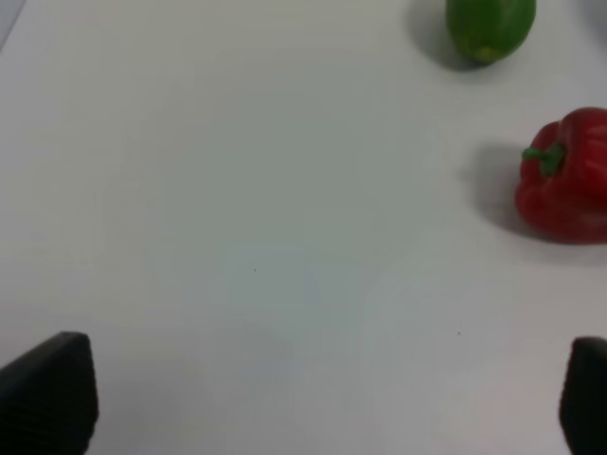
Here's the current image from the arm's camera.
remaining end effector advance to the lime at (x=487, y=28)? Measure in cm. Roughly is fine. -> about 35 cm
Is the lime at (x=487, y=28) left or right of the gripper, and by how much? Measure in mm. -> right: 131 mm
